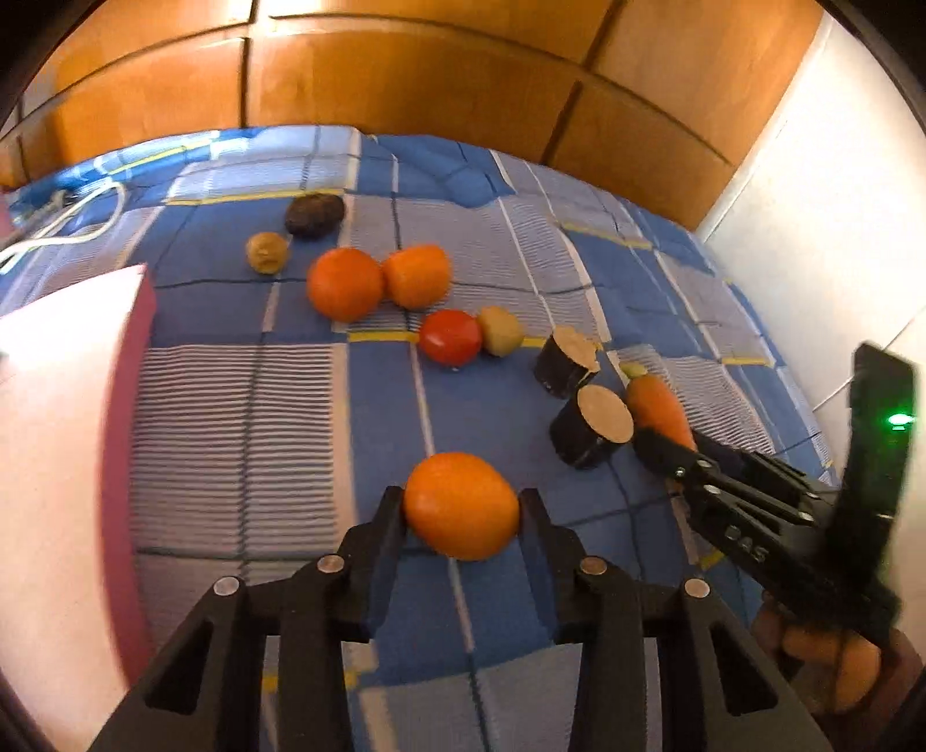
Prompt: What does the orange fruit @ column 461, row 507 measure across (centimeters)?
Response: 4 centimeters

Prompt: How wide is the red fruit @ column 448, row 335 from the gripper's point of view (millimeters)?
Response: 31 millimeters

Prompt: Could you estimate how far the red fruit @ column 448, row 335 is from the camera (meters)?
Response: 0.17 meters

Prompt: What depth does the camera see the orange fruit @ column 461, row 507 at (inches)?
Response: 4 inches

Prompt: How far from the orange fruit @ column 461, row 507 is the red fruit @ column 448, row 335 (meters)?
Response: 0.09 meters

